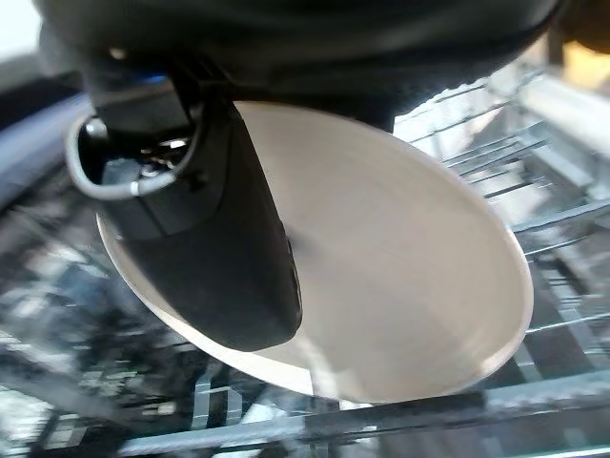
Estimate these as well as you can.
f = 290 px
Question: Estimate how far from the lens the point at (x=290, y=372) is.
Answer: 19.9 cm

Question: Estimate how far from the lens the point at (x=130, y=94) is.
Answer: 4.2 cm

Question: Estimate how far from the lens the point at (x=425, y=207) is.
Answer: 9.1 cm

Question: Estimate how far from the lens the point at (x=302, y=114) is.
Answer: 6.6 cm

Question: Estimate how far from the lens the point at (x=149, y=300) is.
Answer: 17.1 cm

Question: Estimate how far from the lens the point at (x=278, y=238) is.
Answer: 7.2 cm

